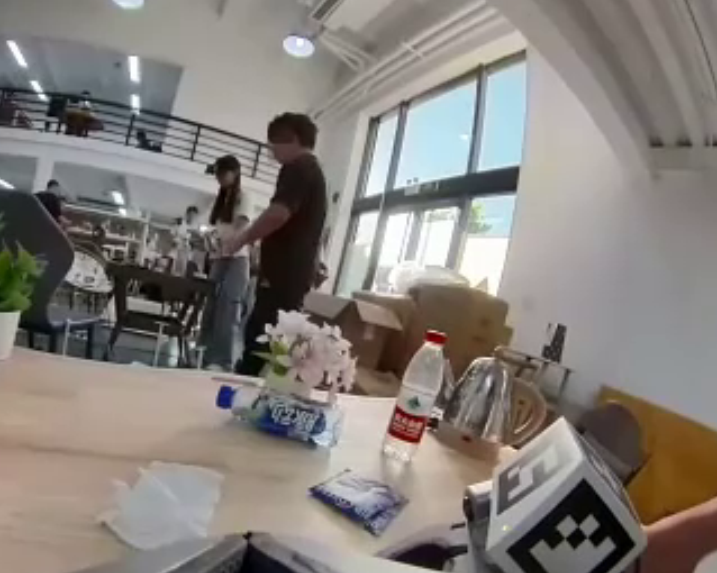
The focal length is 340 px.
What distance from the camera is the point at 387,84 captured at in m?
5.876

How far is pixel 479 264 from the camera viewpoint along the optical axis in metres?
4.294

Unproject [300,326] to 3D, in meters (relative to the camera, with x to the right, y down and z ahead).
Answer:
(-0.103, 0.071, 0.612)

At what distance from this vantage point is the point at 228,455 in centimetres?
38.0

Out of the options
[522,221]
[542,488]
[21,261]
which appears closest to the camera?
[542,488]

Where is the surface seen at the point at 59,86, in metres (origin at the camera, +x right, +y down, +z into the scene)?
(-5.057, -4.226, 4.581)

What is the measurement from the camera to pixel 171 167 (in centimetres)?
548.1

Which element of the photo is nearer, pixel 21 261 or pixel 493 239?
pixel 21 261

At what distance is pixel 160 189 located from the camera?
571.5cm

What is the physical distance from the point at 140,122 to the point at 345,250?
4489 millimetres

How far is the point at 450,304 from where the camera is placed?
8.776 feet

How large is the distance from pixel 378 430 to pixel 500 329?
88.29 inches

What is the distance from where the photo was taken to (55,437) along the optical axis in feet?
0.850

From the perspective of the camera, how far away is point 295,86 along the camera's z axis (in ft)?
22.030

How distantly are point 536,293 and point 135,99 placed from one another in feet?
23.103

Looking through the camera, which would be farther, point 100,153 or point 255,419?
point 100,153

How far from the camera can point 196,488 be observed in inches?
10.96

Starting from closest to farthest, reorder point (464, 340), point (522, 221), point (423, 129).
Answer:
1. point (464, 340)
2. point (522, 221)
3. point (423, 129)

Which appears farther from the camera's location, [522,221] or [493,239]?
[493,239]

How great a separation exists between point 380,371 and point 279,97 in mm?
6080

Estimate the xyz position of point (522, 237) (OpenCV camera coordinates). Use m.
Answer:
(1.618, -0.516, 3.513)

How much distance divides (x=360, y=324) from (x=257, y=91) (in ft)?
18.898

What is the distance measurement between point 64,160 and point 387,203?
18.053ft
